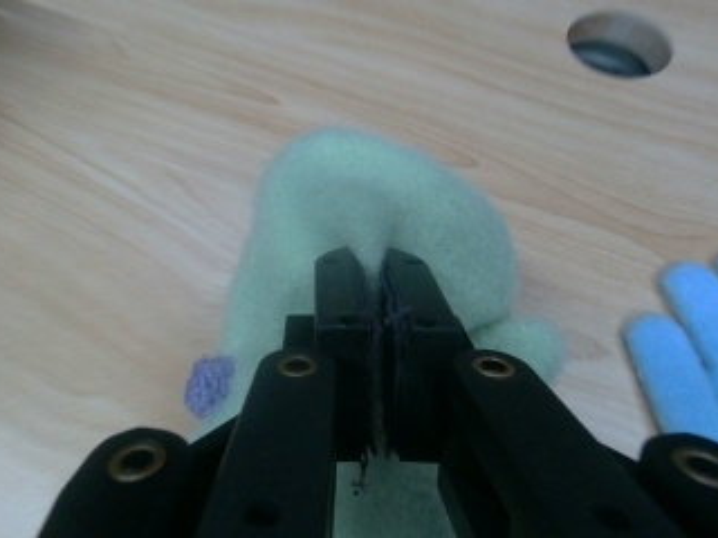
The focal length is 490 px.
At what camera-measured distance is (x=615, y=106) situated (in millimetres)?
238

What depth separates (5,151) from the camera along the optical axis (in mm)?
216

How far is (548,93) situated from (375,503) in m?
0.219

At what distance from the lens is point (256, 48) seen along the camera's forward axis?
9.89 inches

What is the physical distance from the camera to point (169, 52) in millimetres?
249

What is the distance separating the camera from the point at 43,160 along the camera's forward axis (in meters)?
0.214

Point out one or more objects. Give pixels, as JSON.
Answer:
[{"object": "green mitten", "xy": [371, 211]}]

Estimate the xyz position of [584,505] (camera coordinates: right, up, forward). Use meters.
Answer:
(0.021, -0.022, 0.048)

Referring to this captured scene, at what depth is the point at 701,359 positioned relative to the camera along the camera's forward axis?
17.6cm

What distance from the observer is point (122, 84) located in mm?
237

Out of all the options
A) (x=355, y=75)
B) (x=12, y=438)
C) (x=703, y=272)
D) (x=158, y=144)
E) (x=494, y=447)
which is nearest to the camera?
(x=494, y=447)

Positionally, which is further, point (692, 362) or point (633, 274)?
point (633, 274)

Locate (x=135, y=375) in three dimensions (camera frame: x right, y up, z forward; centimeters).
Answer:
(-8.2, -3.9, 17.2)

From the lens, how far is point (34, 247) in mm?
194

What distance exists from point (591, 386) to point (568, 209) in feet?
0.243

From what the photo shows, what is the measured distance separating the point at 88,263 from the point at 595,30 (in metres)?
0.273

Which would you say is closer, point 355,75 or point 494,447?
point 494,447

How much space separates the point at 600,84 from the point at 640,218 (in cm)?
7.7
